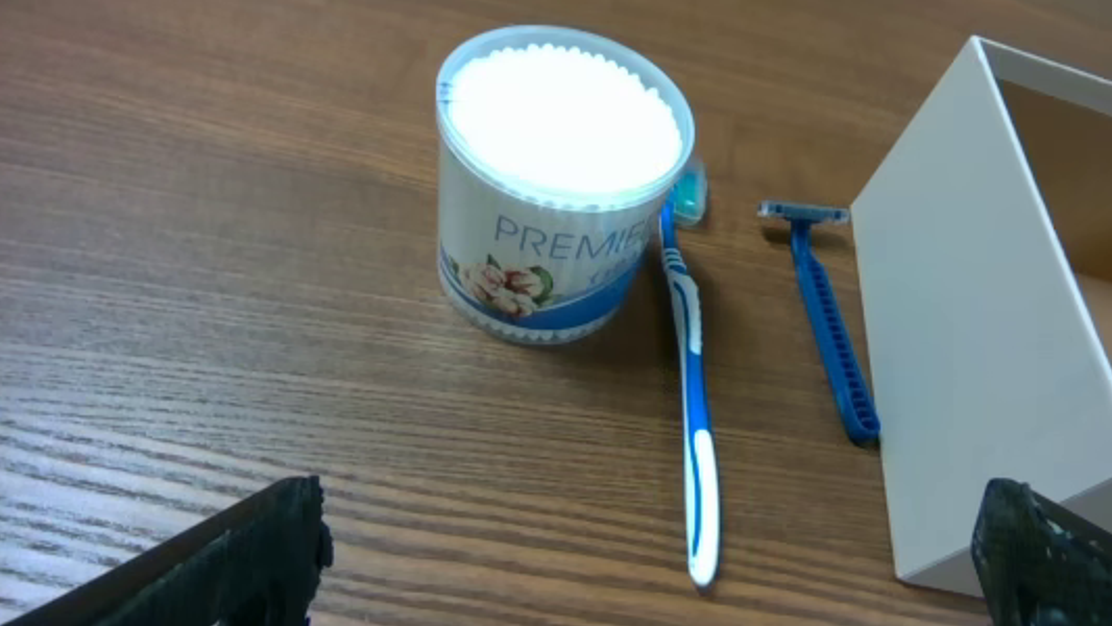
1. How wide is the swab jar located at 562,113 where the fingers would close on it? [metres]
Just about 0.071 metres.
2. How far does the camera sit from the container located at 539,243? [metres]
The camera is 0.202 metres from the container located at 539,243.
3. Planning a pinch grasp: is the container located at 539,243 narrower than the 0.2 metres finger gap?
yes
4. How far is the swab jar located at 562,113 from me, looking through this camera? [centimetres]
Looks like 21.0 centimetres.
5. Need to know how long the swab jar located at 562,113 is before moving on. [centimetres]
My estimate is 10.8 centimetres.
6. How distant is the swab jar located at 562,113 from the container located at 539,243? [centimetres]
~4.1 centimetres
